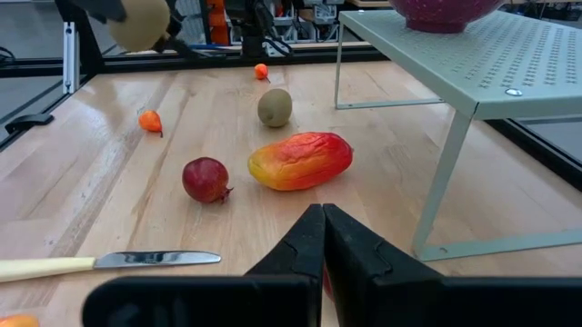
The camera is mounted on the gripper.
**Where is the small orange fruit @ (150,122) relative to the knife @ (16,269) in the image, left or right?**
right

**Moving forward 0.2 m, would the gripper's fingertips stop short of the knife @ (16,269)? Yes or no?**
No

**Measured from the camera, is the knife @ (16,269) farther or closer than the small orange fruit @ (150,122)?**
closer

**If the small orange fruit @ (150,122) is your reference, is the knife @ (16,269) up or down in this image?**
down

